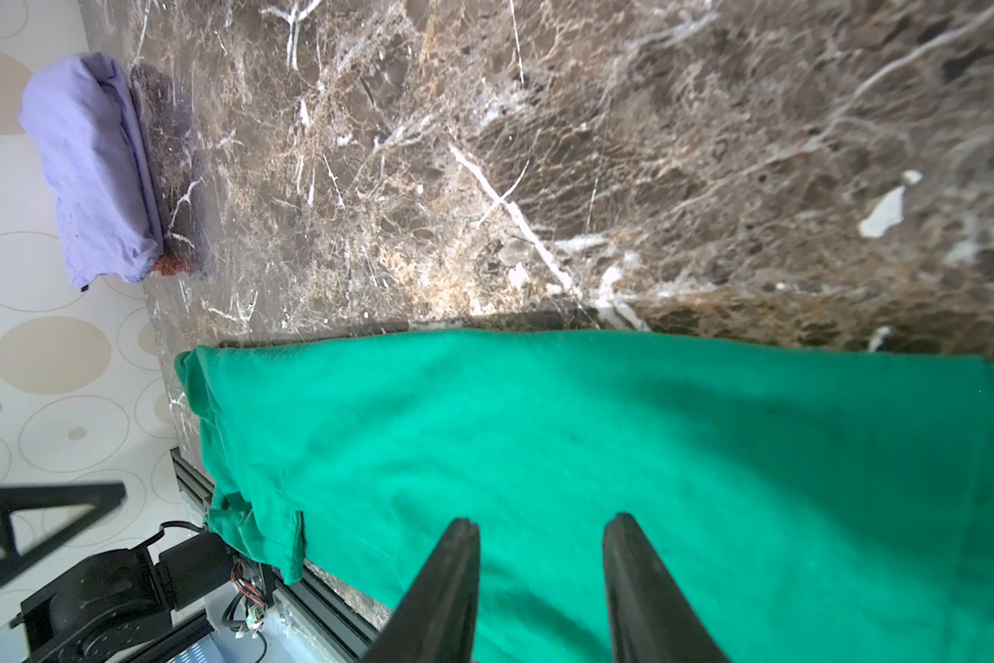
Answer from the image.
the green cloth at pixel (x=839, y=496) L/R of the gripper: right
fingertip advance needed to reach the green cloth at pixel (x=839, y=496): 1 cm
